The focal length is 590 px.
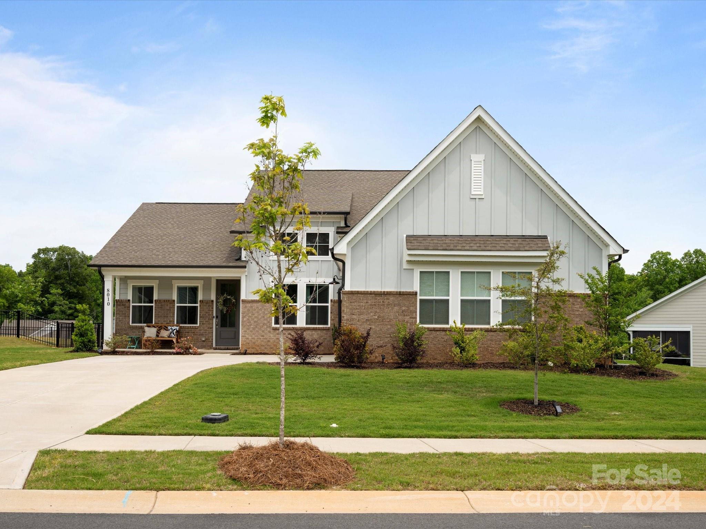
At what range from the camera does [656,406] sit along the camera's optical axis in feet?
41.6

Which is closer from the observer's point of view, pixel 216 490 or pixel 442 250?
pixel 216 490

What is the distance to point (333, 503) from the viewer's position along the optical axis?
6289 mm

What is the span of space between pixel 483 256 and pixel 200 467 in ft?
43.6

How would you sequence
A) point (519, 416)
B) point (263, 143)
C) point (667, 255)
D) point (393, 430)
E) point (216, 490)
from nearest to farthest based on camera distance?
1. point (216, 490)
2. point (263, 143)
3. point (393, 430)
4. point (519, 416)
5. point (667, 255)

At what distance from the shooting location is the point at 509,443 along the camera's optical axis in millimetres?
9258

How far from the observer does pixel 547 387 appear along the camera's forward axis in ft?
47.3

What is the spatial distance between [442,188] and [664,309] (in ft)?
68.7

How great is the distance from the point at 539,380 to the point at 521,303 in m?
3.55

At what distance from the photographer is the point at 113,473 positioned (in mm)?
6930

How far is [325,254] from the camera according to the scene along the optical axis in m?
22.4

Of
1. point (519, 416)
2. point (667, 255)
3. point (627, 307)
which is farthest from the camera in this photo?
point (667, 255)

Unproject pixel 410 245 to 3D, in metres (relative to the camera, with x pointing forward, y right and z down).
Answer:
(18.91, 1.84, -0.62)

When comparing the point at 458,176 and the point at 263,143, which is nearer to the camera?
the point at 263,143

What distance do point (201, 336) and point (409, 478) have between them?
1781 centimetres

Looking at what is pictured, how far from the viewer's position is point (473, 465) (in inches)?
301

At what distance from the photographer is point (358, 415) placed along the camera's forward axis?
10984mm

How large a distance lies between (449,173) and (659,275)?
56.2 metres

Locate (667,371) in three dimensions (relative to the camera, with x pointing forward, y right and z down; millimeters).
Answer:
(17359, 9234, 3156)

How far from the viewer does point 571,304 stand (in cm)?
1895

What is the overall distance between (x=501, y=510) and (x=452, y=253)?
12.9 metres

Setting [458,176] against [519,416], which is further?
[458,176]

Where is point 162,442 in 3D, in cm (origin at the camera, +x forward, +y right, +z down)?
(866, -279, 261)
